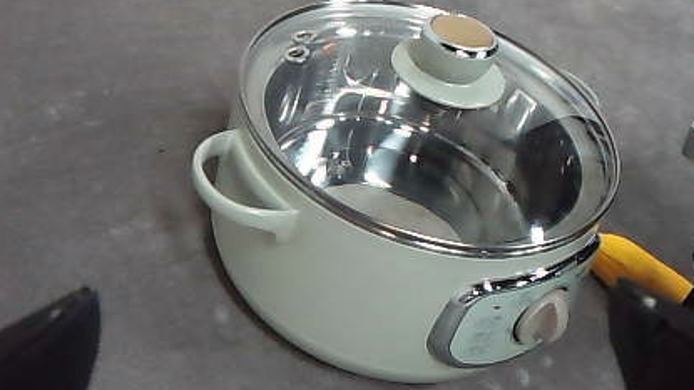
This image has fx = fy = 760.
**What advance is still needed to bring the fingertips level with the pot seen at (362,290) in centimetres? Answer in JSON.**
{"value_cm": 23.6}

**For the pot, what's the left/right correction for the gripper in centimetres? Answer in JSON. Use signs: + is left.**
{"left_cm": -0.4}

